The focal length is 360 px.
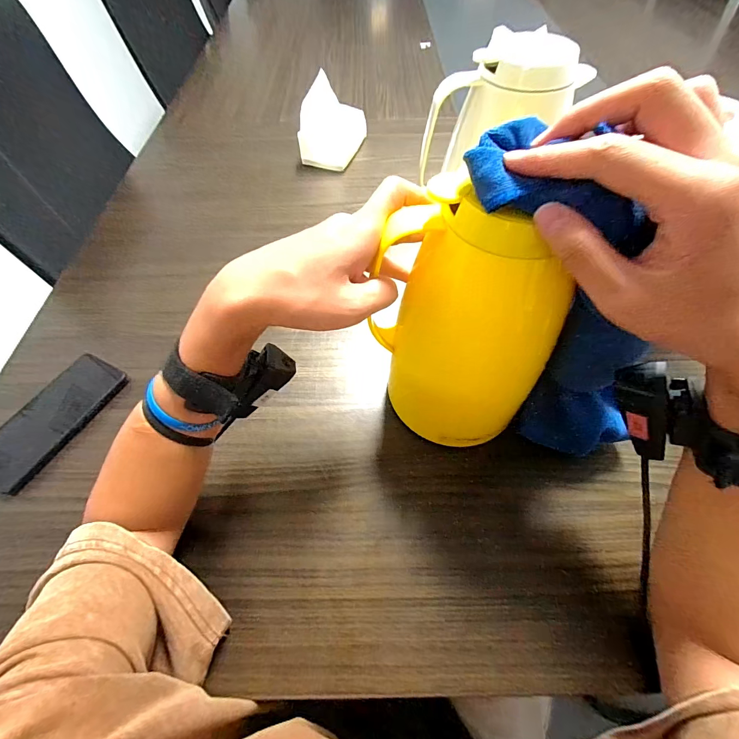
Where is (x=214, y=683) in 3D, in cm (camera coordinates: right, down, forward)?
(-12.9, 26.1, 29.6)

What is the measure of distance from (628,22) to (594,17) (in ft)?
0.611

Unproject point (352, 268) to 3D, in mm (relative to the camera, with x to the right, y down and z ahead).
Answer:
(-12, -69, 241)

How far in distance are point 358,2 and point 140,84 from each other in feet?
2.613

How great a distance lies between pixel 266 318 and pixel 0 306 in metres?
0.535

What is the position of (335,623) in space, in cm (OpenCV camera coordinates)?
(-3.1, 22.8, 32.0)

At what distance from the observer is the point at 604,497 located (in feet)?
1.204

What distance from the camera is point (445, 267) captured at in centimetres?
25.8

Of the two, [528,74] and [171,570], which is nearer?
[171,570]

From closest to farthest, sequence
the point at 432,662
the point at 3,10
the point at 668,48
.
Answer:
the point at 432,662 → the point at 3,10 → the point at 668,48

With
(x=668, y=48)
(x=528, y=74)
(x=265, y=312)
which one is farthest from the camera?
(x=668, y=48)

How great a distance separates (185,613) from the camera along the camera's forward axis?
0.895 ft

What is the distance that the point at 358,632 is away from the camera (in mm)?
316

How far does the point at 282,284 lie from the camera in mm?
233

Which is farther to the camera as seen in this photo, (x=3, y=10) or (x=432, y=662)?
(x=3, y=10)

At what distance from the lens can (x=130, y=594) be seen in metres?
0.237

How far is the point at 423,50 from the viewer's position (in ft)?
3.339

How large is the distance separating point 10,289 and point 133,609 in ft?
1.875

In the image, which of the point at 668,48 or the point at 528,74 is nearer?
the point at 528,74

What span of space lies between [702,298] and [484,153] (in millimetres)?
131

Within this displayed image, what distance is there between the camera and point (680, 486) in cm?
24.9

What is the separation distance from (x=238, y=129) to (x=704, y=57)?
1.822 metres

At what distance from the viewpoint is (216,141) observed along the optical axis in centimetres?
77.9
